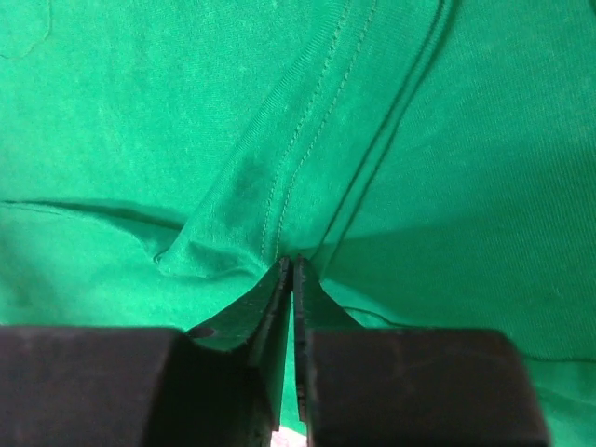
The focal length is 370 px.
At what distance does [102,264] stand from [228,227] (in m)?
0.134

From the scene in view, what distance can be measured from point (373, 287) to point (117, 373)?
0.121 m

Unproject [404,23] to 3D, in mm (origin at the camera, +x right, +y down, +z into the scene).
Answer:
(28, -55, 102)

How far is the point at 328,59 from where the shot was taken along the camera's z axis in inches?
4.64

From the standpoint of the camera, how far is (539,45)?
0.292 ft

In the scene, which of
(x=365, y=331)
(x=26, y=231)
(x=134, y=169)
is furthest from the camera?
(x=26, y=231)

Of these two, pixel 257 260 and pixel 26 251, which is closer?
pixel 257 260

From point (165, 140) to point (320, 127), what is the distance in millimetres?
81

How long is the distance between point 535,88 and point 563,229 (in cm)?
4.0

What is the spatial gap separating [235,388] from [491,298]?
9.9 centimetres

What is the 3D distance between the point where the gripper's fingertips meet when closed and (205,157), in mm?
62

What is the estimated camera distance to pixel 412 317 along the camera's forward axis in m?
0.141

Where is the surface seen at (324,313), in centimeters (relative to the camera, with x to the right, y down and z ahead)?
(0.5, 2.2, 8.8)

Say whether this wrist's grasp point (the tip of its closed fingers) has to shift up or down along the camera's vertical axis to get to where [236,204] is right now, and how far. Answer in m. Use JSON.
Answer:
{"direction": "up", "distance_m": 0.026}

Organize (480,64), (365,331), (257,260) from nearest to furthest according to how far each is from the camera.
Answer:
1. (365,331)
2. (480,64)
3. (257,260)

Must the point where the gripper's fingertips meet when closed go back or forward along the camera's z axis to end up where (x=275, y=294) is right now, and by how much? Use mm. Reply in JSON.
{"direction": "back", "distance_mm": 40}

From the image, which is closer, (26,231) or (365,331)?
(365,331)

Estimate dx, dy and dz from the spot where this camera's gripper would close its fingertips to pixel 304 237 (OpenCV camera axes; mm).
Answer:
(5, -12, 0)

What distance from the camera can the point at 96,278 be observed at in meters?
0.258

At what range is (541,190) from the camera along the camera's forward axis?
0.334 ft

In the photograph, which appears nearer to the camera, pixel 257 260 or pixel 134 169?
pixel 257 260

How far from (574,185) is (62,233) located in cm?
28.9

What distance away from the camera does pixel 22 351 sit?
33mm

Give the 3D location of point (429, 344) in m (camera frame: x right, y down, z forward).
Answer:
(0.011, 0.011, 0.033)

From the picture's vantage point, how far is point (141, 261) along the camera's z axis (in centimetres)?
22.0

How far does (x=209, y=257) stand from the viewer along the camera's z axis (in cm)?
17.6

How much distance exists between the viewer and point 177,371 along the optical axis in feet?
0.131
